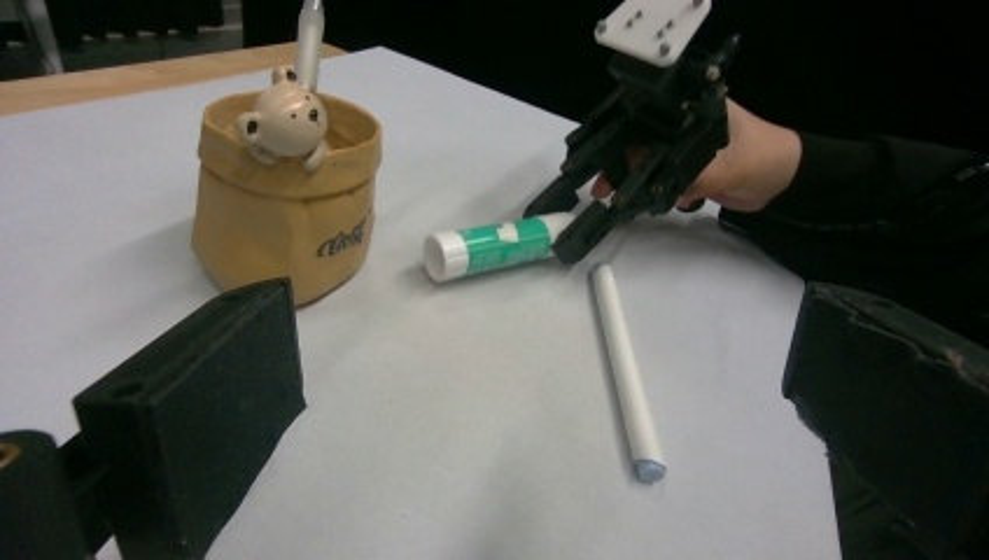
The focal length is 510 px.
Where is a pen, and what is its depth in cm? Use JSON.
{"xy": [640, 428], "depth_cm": 21.9}
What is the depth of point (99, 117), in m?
0.332
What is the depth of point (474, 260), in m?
0.270
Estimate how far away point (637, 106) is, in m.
0.311
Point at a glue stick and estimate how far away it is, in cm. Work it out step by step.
Location: (467, 250)
Endpoints: (496, 225), (503, 266)
Span in the image = sqrt((503 - 496)^2 + (266 - 225)^2) = 42 px
Actual span: about 2.3 cm
Distance = focal length * actual span / span in the image = 510 * 2.3 / 42 = 27.9 cm
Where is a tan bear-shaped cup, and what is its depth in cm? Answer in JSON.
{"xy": [283, 225], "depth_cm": 20.9}
